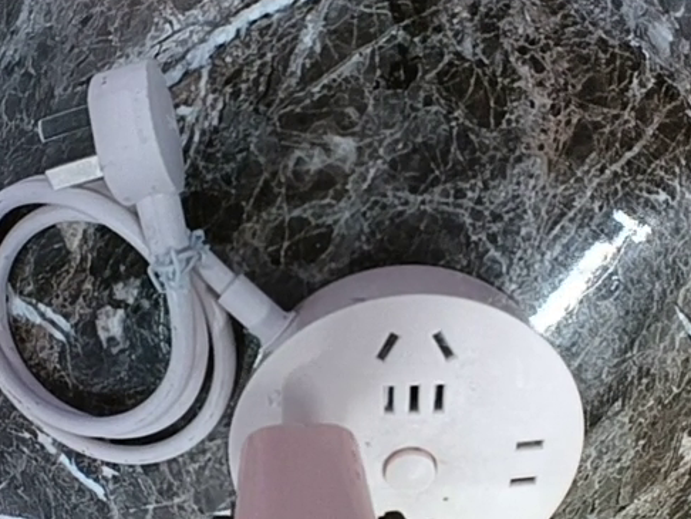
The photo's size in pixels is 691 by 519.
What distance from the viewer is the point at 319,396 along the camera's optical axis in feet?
0.389

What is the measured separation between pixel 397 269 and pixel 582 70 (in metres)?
0.082

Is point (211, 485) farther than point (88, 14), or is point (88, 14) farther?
point (211, 485)

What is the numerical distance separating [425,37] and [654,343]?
12.3 cm

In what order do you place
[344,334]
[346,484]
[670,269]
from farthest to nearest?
[670,269] > [344,334] > [346,484]

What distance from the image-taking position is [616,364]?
0.145 m

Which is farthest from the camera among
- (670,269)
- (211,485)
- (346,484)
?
(211,485)

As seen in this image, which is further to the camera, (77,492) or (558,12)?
(77,492)

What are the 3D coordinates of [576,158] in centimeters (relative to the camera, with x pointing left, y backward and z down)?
(-6.9, -13.2, -3.0)

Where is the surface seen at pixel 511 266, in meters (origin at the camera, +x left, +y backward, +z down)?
(-0.049, -0.140, 0.002)

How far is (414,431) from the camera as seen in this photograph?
12.0 cm

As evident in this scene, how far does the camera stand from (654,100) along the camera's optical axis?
12.7cm

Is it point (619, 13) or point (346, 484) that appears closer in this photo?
point (346, 484)

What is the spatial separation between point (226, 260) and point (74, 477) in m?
0.118

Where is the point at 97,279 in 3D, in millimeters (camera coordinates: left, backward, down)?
(80, -145, 6)

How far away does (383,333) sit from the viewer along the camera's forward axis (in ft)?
0.378

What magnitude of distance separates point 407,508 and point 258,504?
63mm

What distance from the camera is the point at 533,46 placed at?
0.125 metres

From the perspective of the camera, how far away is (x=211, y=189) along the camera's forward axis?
0.137m

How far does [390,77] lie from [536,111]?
1.70 inches

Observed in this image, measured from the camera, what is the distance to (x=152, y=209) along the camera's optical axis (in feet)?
0.374

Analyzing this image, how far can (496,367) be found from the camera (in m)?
0.116

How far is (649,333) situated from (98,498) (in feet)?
0.715
